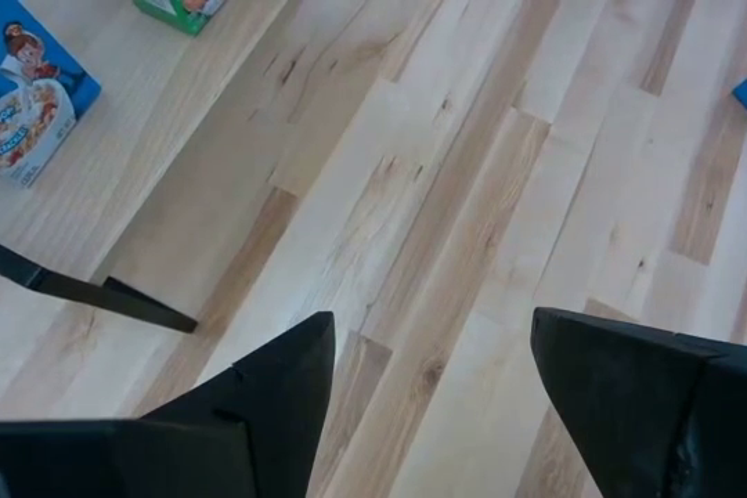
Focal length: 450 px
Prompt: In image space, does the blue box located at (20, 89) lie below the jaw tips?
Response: no

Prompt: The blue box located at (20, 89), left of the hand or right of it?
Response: left

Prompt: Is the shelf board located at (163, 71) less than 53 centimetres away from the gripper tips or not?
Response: yes

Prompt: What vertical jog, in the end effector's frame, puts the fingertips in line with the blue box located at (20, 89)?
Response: 5.7 centimetres up

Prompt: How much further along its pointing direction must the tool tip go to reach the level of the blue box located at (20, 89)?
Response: 12.7 centimetres

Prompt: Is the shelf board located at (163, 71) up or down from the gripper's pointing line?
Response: up

